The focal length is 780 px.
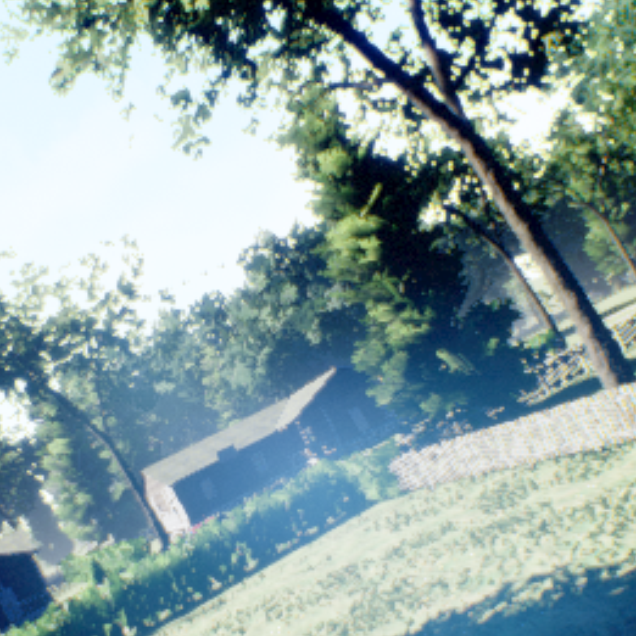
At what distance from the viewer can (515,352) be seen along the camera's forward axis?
3205 centimetres

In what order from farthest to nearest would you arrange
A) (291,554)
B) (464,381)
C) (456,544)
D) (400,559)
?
(464,381) > (291,554) > (400,559) > (456,544)

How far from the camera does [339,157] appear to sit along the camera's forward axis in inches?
1293

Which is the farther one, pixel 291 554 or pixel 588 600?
pixel 291 554

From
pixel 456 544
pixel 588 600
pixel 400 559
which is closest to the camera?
pixel 588 600

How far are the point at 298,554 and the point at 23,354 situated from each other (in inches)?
942

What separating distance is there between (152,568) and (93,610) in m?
2.49

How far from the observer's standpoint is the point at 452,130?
20923mm

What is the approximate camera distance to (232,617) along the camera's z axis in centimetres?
2043

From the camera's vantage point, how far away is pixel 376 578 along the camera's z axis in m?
17.2

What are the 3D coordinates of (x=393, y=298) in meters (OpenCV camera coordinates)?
(2.98, -0.64, 33.62)

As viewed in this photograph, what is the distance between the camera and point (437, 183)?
61.8 meters

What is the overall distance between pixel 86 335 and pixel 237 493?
21586 mm

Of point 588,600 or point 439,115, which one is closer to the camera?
point 588,600

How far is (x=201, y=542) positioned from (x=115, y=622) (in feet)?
13.4

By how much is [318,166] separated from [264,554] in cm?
1652

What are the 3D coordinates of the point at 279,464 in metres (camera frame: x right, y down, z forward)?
(-3.41, 12.38, 64.27)

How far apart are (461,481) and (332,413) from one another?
4345 centimetres

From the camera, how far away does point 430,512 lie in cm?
2194

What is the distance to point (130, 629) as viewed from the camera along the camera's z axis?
25.0 m

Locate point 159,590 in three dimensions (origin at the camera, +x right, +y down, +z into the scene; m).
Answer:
(-5.55, 9.56, 25.81)

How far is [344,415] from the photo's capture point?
223ft
